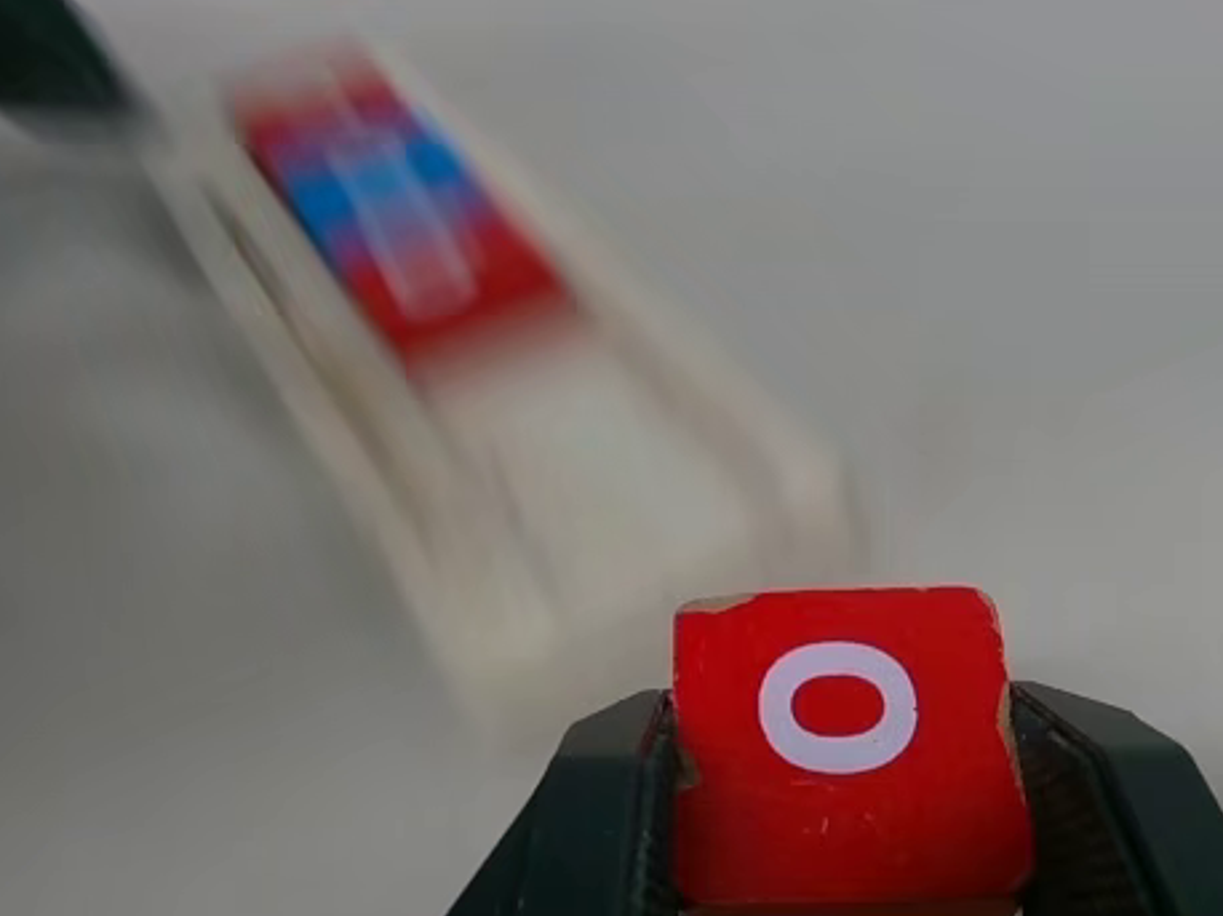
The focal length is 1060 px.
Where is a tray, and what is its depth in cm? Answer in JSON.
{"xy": [511, 484], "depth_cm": 16.3}
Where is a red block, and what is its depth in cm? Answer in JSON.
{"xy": [842, 749], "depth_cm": 9.0}
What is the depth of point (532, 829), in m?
0.072
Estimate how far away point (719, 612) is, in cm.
10.0
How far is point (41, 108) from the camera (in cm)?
15.8
